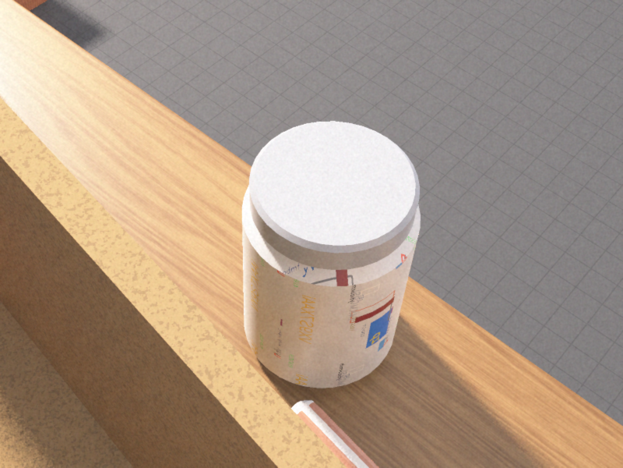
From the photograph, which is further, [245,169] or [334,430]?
[245,169]

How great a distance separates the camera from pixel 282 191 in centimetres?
34.9

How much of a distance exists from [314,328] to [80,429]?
0.116 m

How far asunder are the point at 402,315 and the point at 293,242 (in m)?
0.127

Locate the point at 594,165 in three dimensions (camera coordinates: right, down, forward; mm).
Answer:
(433, -104, 1390)

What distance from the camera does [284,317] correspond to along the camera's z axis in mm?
375

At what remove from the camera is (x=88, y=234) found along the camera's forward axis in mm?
258

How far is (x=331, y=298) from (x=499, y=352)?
122 mm

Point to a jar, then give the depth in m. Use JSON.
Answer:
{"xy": [327, 251], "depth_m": 0.336}

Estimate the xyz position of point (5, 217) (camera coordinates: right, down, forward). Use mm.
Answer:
(-108, -6, 319)

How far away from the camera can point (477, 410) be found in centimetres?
41.9

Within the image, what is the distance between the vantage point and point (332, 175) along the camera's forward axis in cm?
35.5

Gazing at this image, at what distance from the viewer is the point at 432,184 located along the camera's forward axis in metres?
1.351

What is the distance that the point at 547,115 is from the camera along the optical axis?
1.451 meters

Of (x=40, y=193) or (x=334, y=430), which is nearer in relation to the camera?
(x=40, y=193)

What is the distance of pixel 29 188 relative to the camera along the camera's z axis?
0.267 meters

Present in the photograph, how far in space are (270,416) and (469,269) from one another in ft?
3.474
